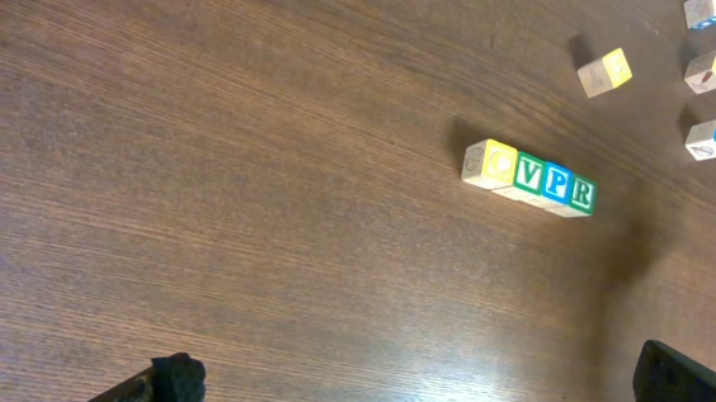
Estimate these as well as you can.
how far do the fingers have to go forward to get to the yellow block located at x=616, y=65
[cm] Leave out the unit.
34.3
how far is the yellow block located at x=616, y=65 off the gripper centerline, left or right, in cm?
right 19.7
